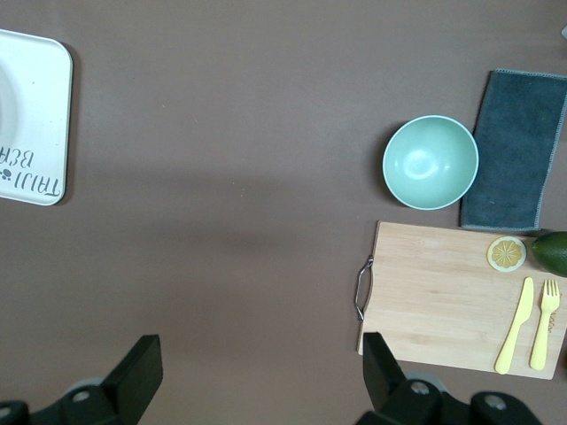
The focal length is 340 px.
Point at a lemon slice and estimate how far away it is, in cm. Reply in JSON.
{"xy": [507, 256], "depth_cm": 53.8}
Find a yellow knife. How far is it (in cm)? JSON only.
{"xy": [526, 298], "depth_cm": 54.9}
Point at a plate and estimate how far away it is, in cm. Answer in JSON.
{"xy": [36, 65], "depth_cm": 54.2}
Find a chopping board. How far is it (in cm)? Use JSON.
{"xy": [441, 307], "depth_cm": 56.2}
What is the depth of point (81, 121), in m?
0.56
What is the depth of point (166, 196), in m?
0.57
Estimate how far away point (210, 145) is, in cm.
54.9
